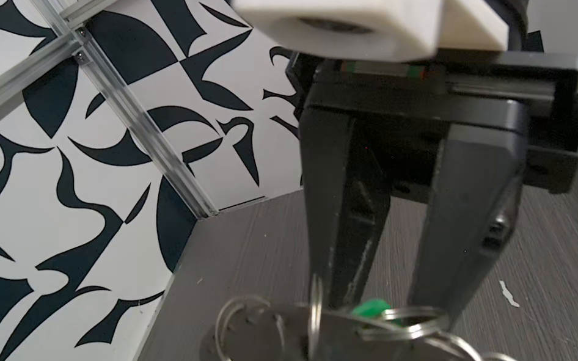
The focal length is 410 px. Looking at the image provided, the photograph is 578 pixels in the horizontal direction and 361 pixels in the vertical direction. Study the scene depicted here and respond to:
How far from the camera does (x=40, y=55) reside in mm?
666

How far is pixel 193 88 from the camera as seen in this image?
77.9cm

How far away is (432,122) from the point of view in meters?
0.121

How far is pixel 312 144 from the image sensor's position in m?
0.141

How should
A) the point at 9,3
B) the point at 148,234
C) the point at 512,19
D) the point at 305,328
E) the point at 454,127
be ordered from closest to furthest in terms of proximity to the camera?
the point at 305,328
the point at 454,127
the point at 512,19
the point at 9,3
the point at 148,234

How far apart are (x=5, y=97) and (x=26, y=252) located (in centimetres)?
21.1

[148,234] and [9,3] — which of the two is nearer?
[9,3]

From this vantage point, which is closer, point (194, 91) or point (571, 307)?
point (571, 307)

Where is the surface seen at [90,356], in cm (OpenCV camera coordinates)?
(-29.7, 24.3, 66.8)

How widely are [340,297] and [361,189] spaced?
0.109 feet

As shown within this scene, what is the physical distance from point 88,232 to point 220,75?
335mm

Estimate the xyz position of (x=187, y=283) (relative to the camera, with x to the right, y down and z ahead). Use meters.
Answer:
(-0.179, 0.166, 0.768)

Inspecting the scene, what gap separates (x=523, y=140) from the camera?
0.116 m

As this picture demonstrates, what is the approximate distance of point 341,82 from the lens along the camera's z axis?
0.138 metres

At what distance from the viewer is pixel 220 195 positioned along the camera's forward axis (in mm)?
933

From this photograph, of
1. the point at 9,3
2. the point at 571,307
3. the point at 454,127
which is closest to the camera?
the point at 454,127

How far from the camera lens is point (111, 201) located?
2.490 ft

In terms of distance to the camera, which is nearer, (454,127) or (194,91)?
(454,127)

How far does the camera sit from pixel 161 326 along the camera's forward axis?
0.722 meters

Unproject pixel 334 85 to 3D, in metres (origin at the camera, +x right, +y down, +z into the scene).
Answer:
(0.016, -0.031, 0.139)

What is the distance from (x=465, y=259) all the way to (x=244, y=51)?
2.148 feet

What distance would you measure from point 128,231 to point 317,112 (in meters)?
0.712

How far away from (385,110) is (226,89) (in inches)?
26.52
